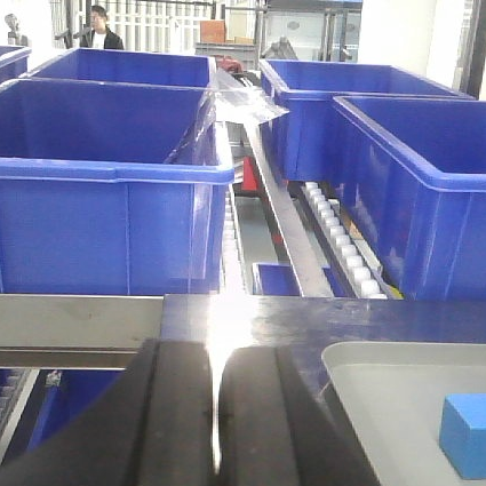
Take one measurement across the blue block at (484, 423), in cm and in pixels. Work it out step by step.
Physical span ≈ 4.9 cm
Endpoints: (484, 393), (484, 478)
Span in the image = 478 - 393 = 85 px
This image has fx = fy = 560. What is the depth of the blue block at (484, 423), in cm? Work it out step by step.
Depth = focal length · physical span / span in the image = 560 · 4.9 / 85 = 32.3 cm
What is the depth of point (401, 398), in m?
0.405
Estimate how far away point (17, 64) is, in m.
1.217
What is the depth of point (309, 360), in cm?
46.6
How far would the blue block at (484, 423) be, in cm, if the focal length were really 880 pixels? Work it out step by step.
Depth = focal length · physical span / span in the image = 880 · 4.9 / 85 = 50.7 cm
